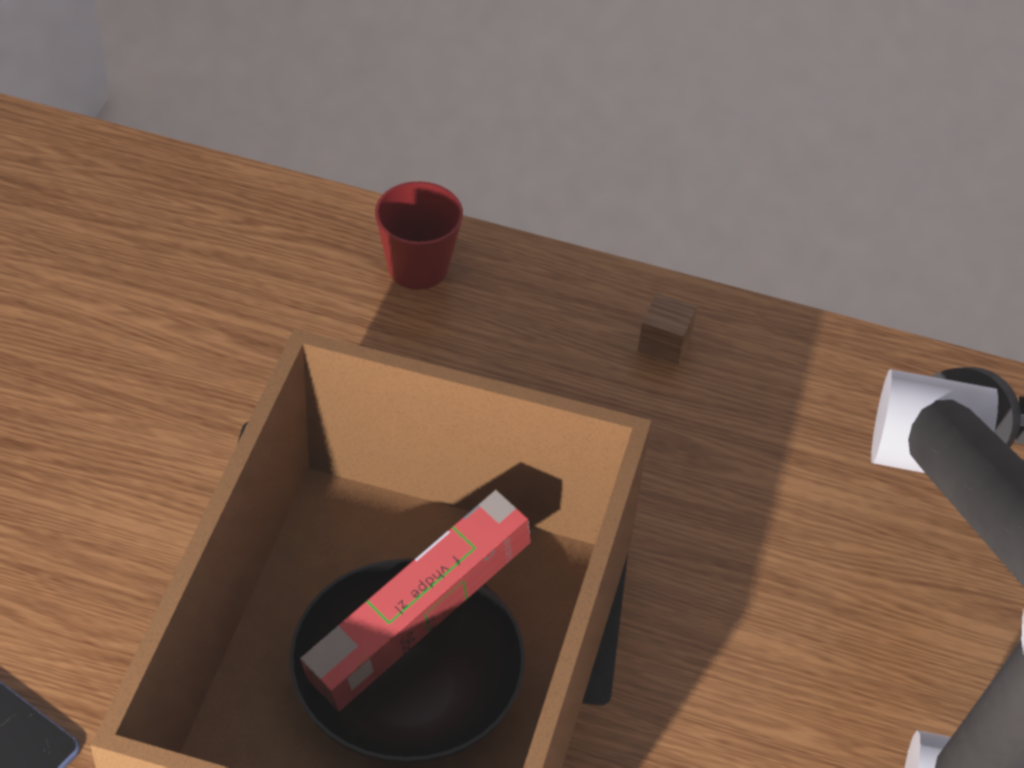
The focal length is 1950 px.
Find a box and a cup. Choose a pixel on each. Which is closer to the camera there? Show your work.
Box: at (416, 600), depth ≈ 151.8 cm
Cup: at (418, 223), depth ≈ 186.1 cm
Compare the depths: 151.8 < 186.1
Closer: box
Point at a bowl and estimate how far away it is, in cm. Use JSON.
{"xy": [423, 682], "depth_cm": 156.5}
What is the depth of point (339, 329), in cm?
181.0
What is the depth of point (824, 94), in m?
3.230
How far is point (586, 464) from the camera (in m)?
1.586
